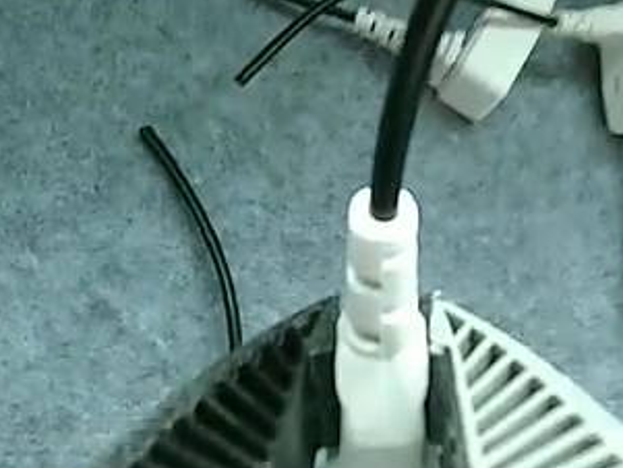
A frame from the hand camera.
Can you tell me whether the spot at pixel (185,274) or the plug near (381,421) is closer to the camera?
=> The plug near (381,421) is closer.
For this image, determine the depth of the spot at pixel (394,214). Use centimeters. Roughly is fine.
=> Roughly 11cm from the viewpoint.
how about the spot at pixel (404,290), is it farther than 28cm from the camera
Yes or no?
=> No.
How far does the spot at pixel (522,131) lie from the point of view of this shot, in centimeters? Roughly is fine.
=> The depth is 35cm.
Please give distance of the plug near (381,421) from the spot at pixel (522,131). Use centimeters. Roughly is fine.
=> approx 24cm
